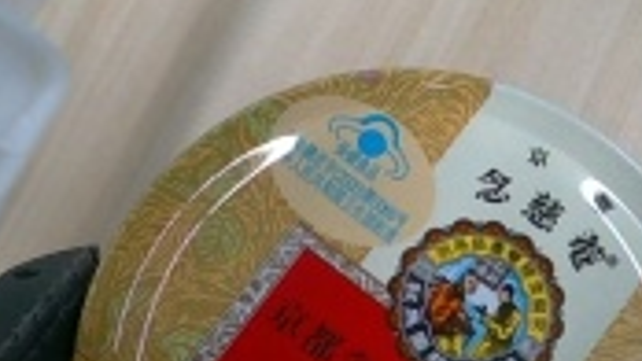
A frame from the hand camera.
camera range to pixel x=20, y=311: 81 millimetres
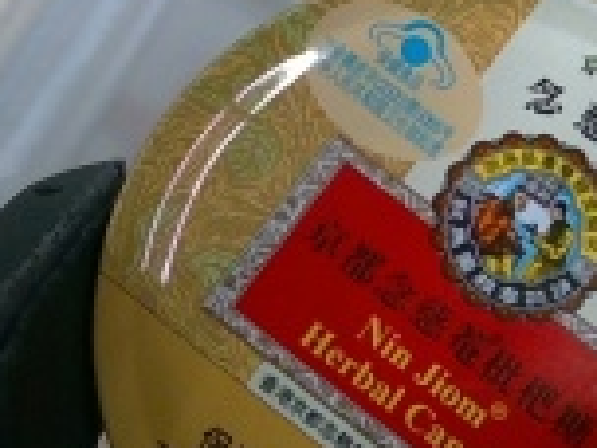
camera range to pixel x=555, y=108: 79 millimetres
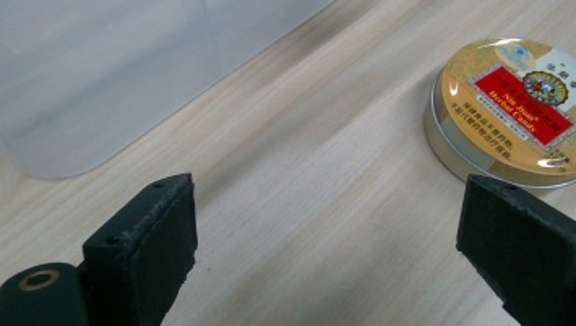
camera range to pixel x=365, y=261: 134 millimetres
